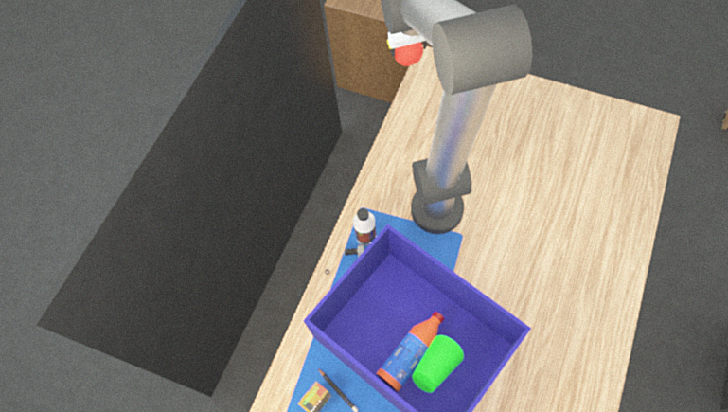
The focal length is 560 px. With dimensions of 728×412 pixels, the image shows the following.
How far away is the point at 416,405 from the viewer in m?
1.306

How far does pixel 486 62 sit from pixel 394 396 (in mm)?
709

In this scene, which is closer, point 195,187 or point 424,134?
point 195,187

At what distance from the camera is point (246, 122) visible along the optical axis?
1.600 meters

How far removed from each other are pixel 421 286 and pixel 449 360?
0.238 m

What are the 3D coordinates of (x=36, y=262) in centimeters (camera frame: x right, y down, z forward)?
(-133.4, 23.2, 230.0)

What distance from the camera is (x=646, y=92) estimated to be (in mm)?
2485

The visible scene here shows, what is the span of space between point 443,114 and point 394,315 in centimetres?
60.1

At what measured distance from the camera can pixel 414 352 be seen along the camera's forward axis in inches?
51.05

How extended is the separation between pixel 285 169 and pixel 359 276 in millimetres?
745

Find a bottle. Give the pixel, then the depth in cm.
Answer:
[409, 352], 129.6 cm

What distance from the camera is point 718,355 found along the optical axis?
197.9 cm

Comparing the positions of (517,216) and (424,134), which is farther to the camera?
(424,134)

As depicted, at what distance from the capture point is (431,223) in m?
1.472

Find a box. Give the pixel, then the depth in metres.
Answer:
(314, 399), 1.257 metres

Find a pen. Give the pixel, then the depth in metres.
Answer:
[339,391], 1.323 metres

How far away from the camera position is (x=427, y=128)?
5.394ft

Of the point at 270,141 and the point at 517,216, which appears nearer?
the point at 517,216

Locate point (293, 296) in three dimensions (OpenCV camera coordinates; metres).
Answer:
(-0.271, 0.353, 2.171)

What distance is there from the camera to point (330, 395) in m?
1.316

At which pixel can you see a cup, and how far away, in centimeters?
(437, 363), 123.0 centimeters
